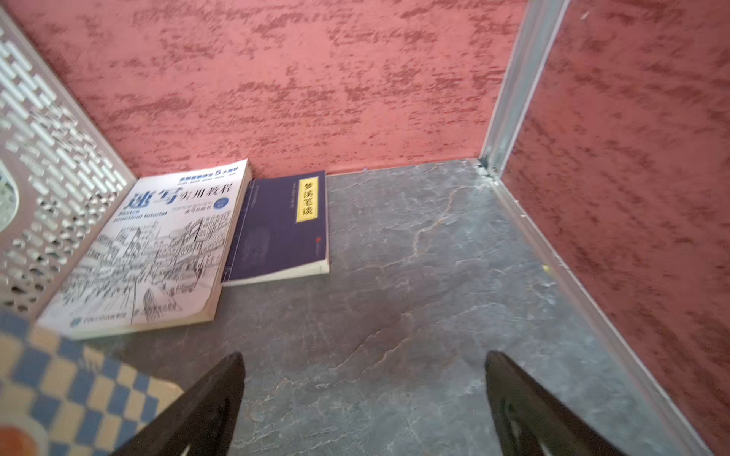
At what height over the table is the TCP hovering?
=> approx. 16.2cm
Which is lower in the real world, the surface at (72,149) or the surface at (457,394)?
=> the surface at (457,394)
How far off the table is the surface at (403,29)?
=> approx. 17.8cm
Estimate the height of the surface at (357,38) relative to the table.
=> approx. 17.3cm
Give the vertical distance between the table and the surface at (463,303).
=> approx. 0.0cm
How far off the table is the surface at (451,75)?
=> approx. 11.8cm
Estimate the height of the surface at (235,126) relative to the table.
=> approx. 7.9cm
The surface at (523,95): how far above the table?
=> approx. 9.3cm
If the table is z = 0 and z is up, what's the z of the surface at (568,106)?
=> approx. 10.9cm
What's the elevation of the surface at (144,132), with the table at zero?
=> approx. 8.6cm
